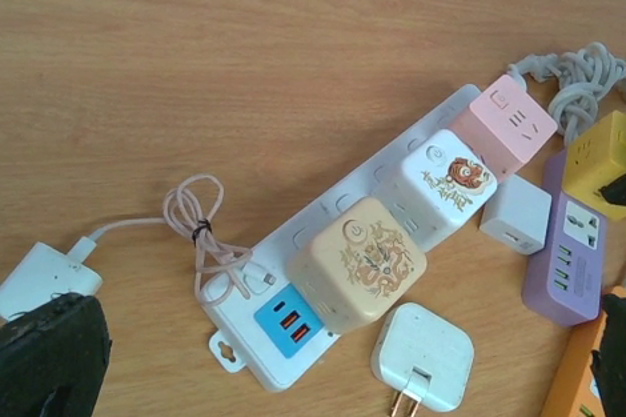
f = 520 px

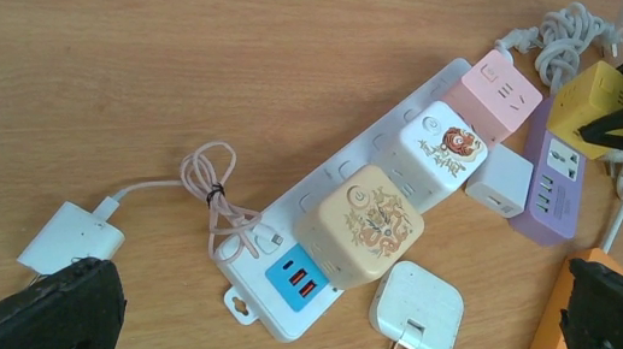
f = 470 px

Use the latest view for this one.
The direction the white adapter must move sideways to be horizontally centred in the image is left.
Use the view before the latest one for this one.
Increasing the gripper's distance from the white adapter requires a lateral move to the left.
